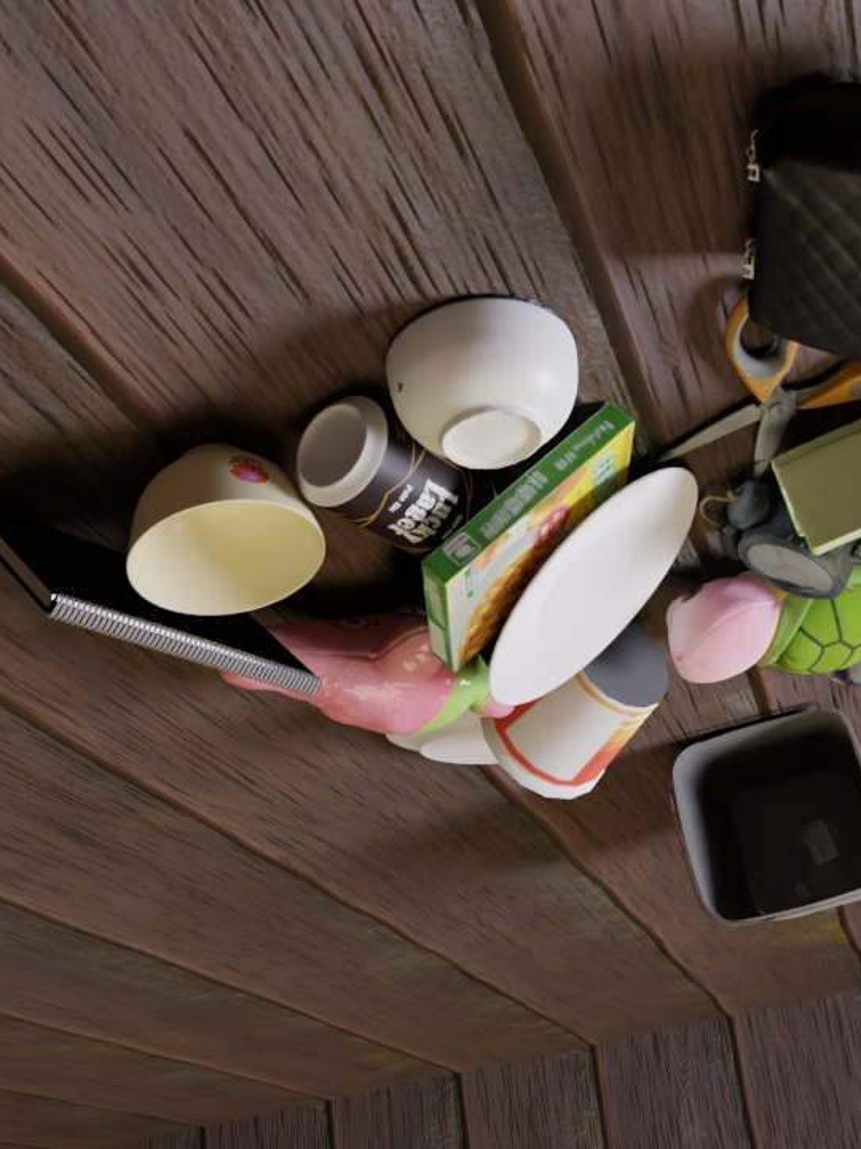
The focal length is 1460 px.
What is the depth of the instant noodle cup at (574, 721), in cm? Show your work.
Edges: (503, 770), (667, 663)
Actual span ~ 16.4 cm
Span in the image = sqrt((667 - 503)**2 + (770 - 663)**2) = 196 px
Depth = focal length * actual span / span in the image = 1460 * 16.4 / 196 = 122.2 cm
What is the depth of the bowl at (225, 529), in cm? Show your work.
Edges: (129, 537), (324, 537)
Actual span ~ 12.1 cm
Span in the image = 324 - 129 = 195 px
Depth = focal length * actual span / span in the image = 1460 * 12.1 / 195 = 90.6 cm
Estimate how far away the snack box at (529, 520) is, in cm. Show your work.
Edges: (627, 413), (430, 644)
Actual span ~ 19.8 cm
Span in the image = sqrt((627 - 430)**2 + (644 - 413)**2) = 304 px
Depth = focal length * actual span / span in the image = 1460 * 19.8 / 304 = 95.1 cm
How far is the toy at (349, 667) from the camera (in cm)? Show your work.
Edges: (234, 685), (483, 665)
Actual span ~ 18.9 cm
Span in the image = sqrt((483 - 234)**2 + (685 - 665)**2) = 250 px
Depth = focal length * actual span / span in the image = 1460 * 18.9 / 250 = 110.4 cm
